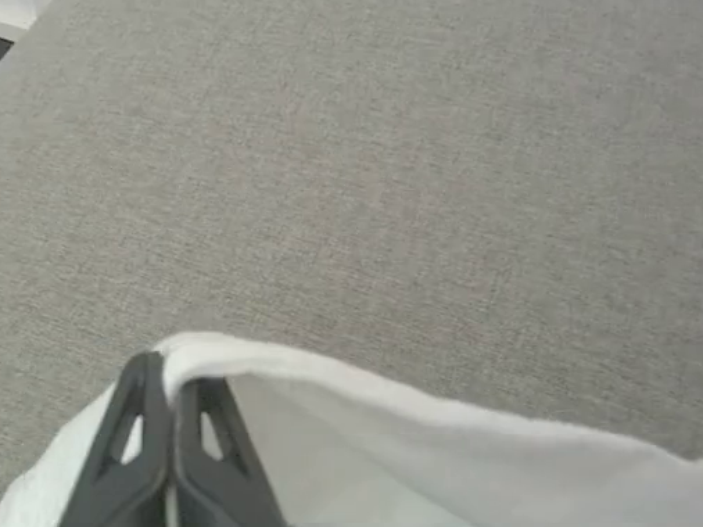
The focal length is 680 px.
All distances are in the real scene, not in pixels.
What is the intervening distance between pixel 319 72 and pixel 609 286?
15.2 centimetres

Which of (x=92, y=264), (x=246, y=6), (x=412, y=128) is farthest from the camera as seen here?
(x=246, y=6)

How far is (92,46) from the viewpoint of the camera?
1.074 feet

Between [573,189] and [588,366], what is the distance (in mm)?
78

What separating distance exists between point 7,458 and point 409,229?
16.1 cm

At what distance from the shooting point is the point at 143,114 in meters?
0.297

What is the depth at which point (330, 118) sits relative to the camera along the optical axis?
301 mm

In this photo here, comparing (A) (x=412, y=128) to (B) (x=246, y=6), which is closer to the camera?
(A) (x=412, y=128)

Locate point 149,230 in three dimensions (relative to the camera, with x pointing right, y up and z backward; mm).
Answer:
(-77, 12, -256)

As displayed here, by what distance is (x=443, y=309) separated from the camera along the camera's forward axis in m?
0.244

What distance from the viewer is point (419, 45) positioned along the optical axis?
339 mm

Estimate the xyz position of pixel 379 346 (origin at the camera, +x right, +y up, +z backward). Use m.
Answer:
(0.008, -0.027, -0.233)

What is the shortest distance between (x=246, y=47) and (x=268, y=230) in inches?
4.62

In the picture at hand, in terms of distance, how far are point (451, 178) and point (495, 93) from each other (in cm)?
5.8

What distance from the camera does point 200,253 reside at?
0.251 m

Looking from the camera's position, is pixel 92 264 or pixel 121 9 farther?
pixel 121 9

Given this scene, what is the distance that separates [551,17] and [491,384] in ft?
0.703

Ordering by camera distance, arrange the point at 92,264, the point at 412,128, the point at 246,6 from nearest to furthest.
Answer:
the point at 92,264
the point at 412,128
the point at 246,6

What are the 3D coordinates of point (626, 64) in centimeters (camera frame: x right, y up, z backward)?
(12.1, 8.9, -34.2)

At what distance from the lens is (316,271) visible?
0.250 metres

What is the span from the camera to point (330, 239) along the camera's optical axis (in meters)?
0.259

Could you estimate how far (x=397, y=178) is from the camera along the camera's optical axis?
0.922 ft
